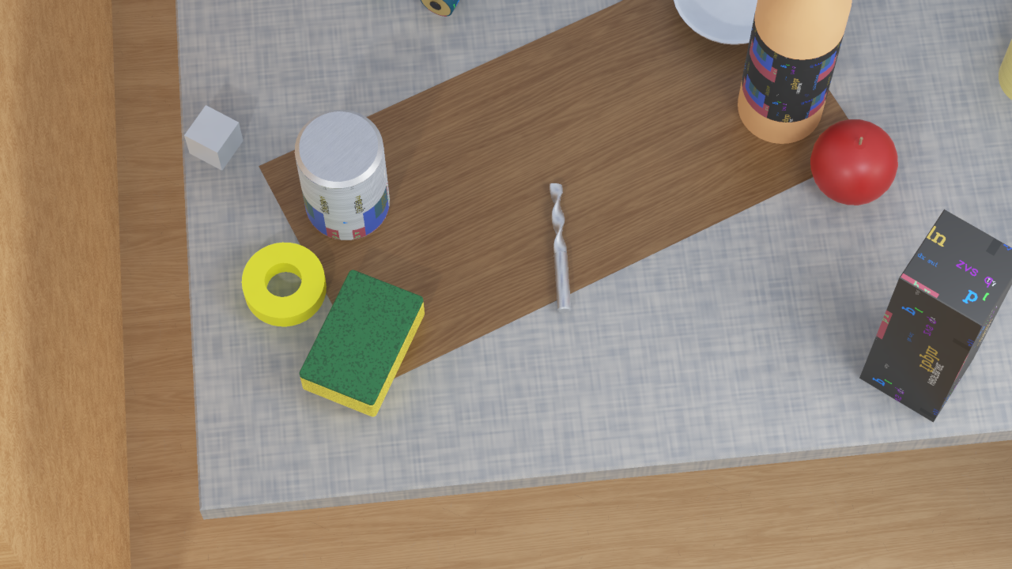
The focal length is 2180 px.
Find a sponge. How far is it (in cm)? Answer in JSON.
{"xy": [362, 343], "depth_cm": 182.7}
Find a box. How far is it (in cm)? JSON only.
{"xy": [939, 315], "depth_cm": 166.9}
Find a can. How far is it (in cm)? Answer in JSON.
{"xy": [342, 174], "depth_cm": 180.6}
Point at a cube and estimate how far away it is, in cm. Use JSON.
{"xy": [213, 137], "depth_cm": 190.7}
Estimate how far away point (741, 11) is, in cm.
199.1
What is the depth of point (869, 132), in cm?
186.9
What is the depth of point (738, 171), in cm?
192.9
